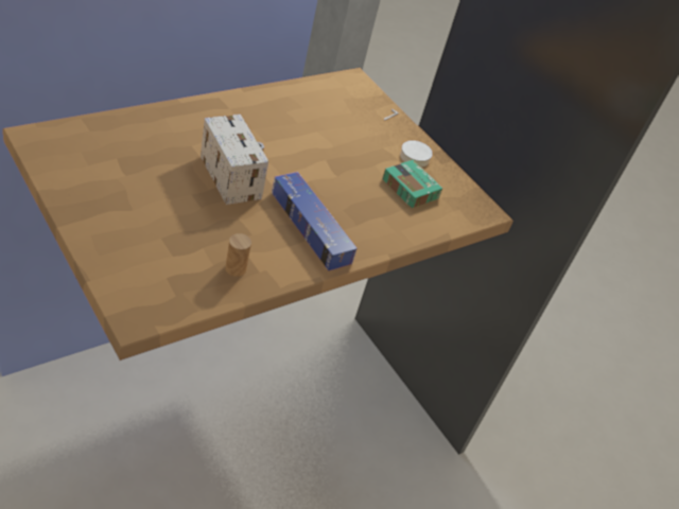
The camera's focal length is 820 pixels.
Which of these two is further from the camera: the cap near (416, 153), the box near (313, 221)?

cap

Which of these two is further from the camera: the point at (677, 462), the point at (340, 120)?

point at (677, 462)

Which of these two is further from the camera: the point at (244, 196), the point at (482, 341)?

point at (482, 341)

